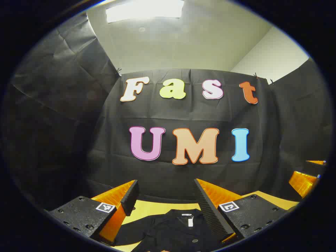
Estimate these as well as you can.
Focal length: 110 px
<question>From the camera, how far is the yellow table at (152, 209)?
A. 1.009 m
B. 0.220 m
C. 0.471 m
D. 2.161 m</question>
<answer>C.</answer>
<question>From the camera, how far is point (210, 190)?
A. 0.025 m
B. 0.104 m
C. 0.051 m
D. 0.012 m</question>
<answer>B.</answer>
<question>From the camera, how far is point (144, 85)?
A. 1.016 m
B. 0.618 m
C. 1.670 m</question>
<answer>A.</answer>
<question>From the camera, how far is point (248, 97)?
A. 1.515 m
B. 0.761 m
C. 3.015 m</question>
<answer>B.</answer>
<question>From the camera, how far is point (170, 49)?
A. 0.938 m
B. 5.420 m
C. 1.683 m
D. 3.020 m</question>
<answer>C.</answer>
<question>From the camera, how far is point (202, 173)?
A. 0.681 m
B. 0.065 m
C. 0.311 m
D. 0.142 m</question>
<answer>A.</answer>
